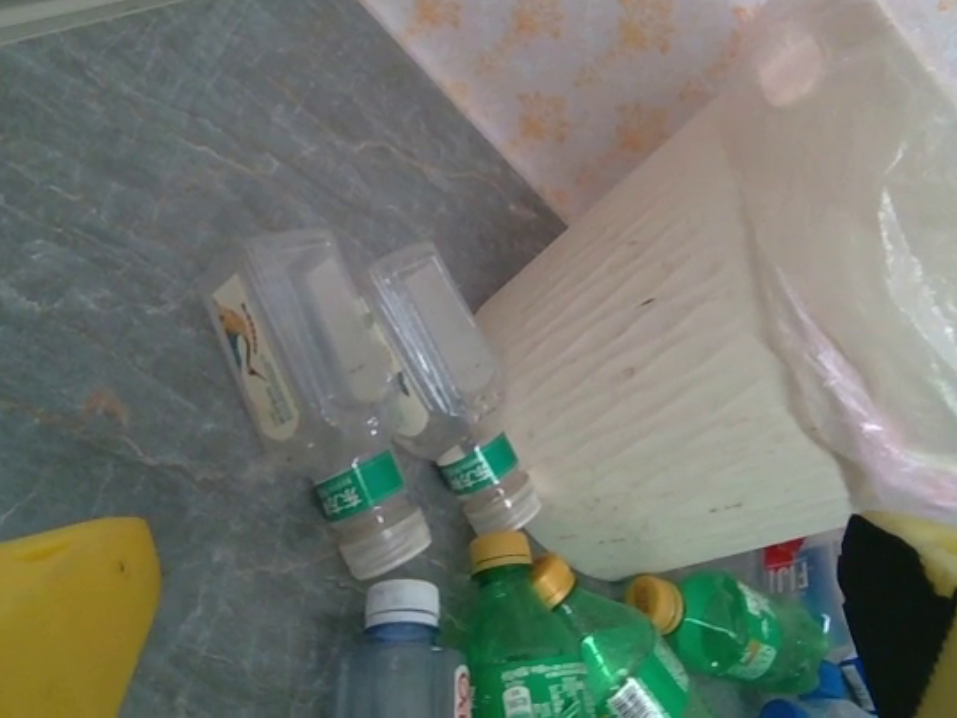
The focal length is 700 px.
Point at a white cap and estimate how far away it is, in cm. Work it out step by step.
Location: (396, 601)
Edges: (366, 604), (438, 602)
Span in the image = √((438 − 366)² + (604 − 602)²) = 72 px
Real span ≈ 3.1 cm
Depth = focal length × real span / span in the image = 700 × 3.1 / 72 = 30.1 cm
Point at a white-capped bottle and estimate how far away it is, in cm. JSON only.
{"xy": [448, 361], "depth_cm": 37.0}
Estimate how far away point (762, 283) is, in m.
0.295
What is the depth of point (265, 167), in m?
0.433
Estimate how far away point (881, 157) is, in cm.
25.6
